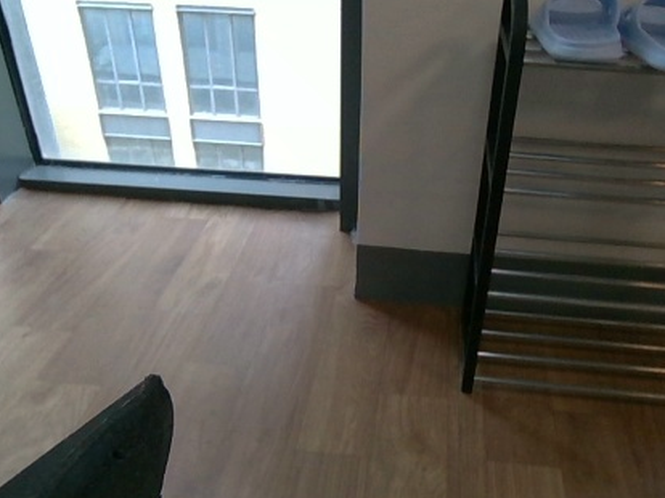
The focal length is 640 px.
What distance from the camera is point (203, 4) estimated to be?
56.26 inches

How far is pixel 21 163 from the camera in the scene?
159.8 cm

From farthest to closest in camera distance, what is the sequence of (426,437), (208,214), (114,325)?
(208,214)
(114,325)
(426,437)

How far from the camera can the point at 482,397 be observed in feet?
3.017

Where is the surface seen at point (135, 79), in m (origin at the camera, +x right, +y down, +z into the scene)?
(-0.462, -0.399, 1.546)

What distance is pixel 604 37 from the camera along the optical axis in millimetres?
725

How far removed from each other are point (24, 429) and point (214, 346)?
289 millimetres

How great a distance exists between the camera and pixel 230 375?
97.9 centimetres

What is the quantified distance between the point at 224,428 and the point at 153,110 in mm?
939

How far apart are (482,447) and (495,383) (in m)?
0.134

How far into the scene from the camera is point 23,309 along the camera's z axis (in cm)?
113.9

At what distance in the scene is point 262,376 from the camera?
97.7 cm

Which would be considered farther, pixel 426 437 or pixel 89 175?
pixel 89 175

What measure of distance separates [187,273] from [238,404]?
1.210 feet

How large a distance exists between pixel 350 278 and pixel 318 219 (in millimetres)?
245

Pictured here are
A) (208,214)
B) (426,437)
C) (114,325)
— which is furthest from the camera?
(208,214)

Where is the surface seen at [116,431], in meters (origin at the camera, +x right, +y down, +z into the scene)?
(-0.028, 0.024, 0.084)

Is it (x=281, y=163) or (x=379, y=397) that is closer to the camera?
(x=379, y=397)

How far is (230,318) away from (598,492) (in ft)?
2.066

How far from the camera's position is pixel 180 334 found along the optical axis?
106.6cm

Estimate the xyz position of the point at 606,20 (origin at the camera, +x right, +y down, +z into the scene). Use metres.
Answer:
(0.327, -0.274, 0.751)

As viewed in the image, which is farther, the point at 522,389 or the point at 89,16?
the point at 89,16

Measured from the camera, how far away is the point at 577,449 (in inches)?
32.70
